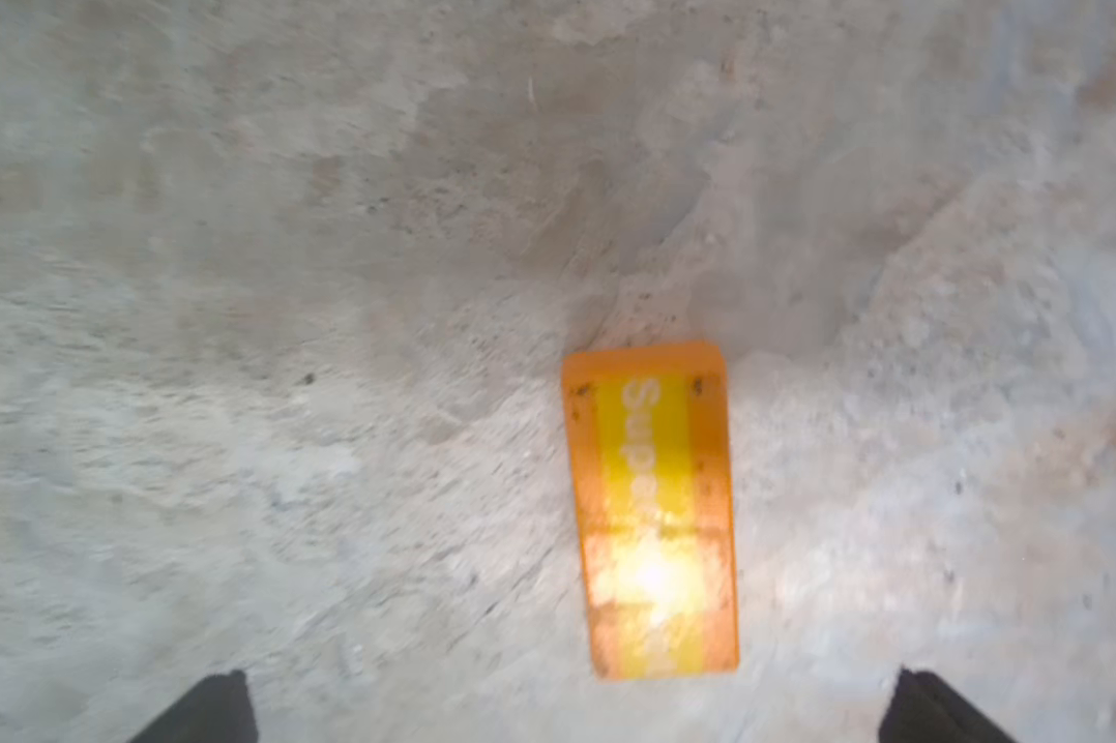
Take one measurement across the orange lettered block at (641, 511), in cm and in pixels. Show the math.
Actual span ≈ 2.8 cm
Opposite edges: (577, 517), (731, 505)
Span in the image = sqrt((731 - 577)^2 + (517 - 505)^2) = 154 px
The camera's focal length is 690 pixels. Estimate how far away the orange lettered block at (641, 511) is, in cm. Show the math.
Distance = focal length * actual span / span in the image = 690 * 2.8 / 154 = 12.5 cm
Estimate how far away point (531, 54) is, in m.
0.122
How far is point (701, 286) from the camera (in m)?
0.130
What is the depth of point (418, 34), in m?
0.122
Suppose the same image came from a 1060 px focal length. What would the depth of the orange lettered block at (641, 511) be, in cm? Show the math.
Distance = focal length * actual span / span in the image = 1060 * 2.8 / 154 = 19.3 cm
